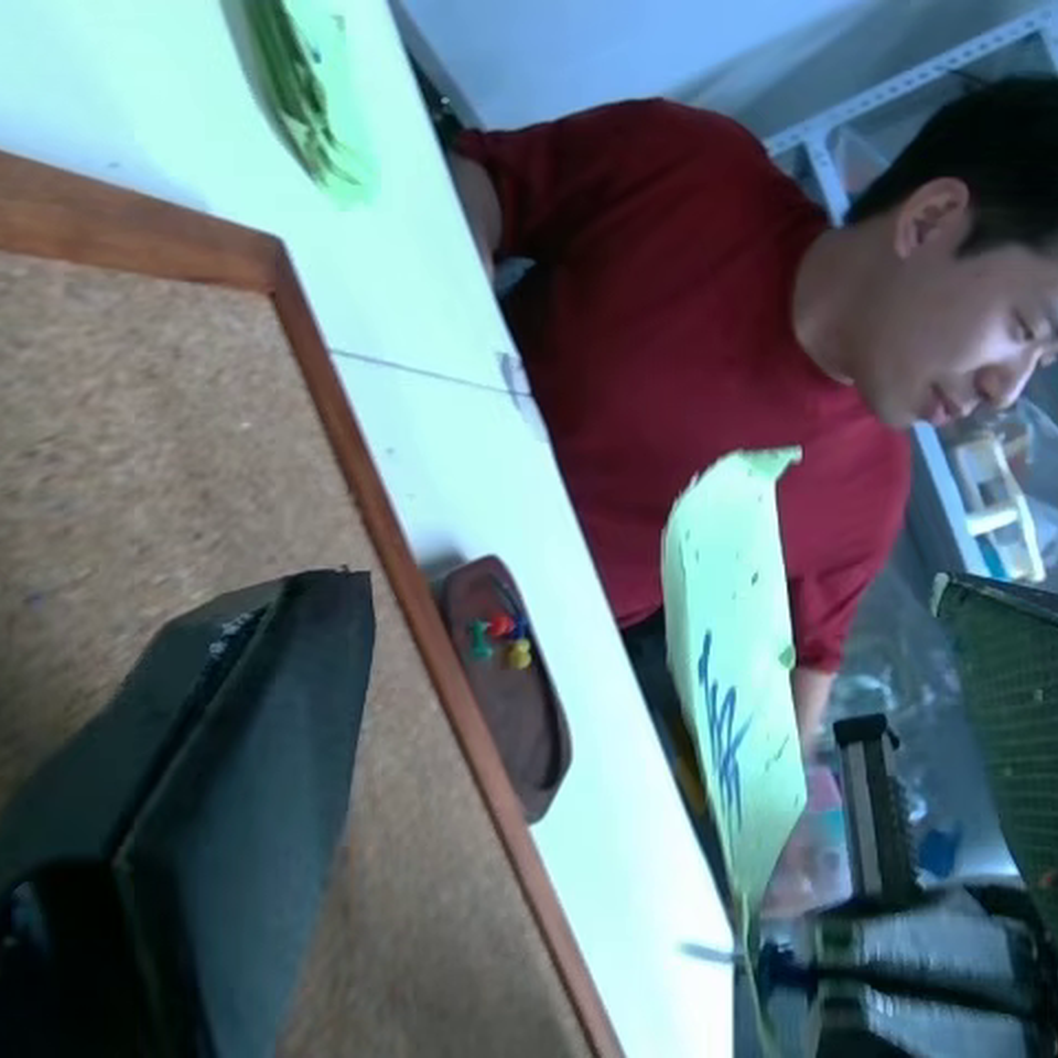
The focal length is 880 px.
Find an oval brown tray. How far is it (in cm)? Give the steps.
Pixel: (516, 706)
Opposite edges: (464, 562), (555, 796)
Apparent size = sqrt((555 - 464)^2 + (796 - 562)^2) = 251 px
Real size: about 9.1 cm
Distance from the camera = focal length * real size / apparent size = 880 * 9.1 / 251 = 31.9 cm
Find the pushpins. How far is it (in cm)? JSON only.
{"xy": [516, 653], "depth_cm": 32.3}
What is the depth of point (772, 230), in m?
0.794
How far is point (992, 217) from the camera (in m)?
0.635
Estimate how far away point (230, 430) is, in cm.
19.9
